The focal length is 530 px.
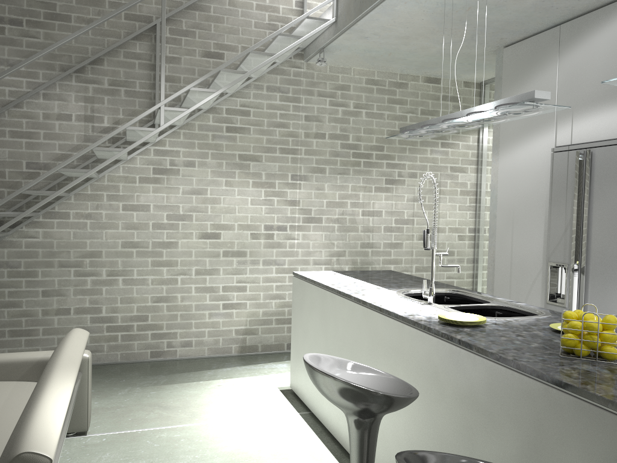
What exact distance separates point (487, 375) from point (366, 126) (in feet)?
13.3

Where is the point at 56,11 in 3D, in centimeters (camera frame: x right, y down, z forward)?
(-222, -194, 472)

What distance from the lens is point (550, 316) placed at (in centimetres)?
272

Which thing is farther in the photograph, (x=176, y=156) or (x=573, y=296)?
(x=176, y=156)

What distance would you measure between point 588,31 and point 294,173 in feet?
9.29

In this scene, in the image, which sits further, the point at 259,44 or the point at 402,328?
the point at 259,44

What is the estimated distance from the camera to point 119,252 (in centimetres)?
498

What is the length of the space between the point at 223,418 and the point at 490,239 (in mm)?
2861

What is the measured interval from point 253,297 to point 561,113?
3.23 metres

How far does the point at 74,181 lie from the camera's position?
13.1 feet

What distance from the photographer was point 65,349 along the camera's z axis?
9.30 ft

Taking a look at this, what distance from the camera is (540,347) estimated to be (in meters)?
2.07

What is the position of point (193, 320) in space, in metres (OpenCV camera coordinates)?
(-1.12, 0.87, 5.23)

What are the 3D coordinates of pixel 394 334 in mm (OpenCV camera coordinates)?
(435, 523, 2707)

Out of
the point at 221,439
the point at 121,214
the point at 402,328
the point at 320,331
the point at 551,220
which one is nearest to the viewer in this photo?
the point at 402,328

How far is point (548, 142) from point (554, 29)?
0.89m

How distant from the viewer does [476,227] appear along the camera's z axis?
619 centimetres

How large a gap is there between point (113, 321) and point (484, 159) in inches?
169

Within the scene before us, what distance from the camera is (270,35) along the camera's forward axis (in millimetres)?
4403

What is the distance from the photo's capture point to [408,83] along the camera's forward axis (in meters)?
5.86

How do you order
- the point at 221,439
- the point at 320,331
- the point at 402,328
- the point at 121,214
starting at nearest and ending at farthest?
the point at 402,328
the point at 221,439
the point at 320,331
the point at 121,214

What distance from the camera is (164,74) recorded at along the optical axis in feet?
13.6
